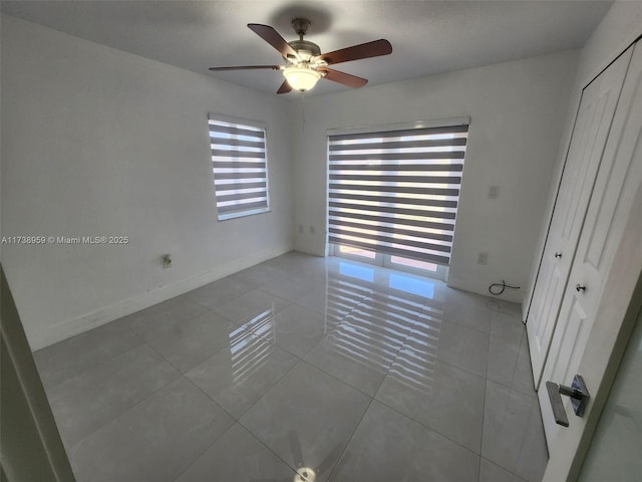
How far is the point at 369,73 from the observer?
8.84 feet

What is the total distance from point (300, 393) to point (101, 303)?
2011 mm

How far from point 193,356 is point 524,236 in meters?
3.22

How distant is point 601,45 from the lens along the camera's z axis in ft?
5.41

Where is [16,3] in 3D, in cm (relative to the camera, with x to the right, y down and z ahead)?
(-182, -142, 156)

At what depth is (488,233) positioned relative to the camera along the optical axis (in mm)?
2814

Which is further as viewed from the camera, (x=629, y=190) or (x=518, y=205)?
(x=518, y=205)

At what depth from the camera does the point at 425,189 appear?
308 centimetres

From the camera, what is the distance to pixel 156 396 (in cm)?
167

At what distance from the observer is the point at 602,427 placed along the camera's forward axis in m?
0.57

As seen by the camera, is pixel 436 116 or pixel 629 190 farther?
pixel 436 116

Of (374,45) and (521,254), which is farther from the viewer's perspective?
(521,254)

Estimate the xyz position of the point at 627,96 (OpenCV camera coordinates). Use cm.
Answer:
(137, -64, 117)

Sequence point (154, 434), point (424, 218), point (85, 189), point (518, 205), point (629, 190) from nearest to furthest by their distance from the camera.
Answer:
1. point (629, 190)
2. point (154, 434)
3. point (85, 189)
4. point (518, 205)
5. point (424, 218)

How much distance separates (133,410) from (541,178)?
367 centimetres

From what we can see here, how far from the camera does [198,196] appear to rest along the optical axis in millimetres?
2943

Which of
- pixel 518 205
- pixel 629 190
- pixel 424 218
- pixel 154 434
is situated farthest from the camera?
pixel 424 218

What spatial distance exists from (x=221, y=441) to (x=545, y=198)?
3212 millimetres

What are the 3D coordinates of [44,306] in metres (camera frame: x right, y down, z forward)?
(-2.18, 0.52, 2.07)

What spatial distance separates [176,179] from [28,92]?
111cm

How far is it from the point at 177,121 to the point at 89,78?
68cm

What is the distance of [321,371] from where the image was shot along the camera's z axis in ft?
6.15

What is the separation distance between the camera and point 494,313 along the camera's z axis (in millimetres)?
2590
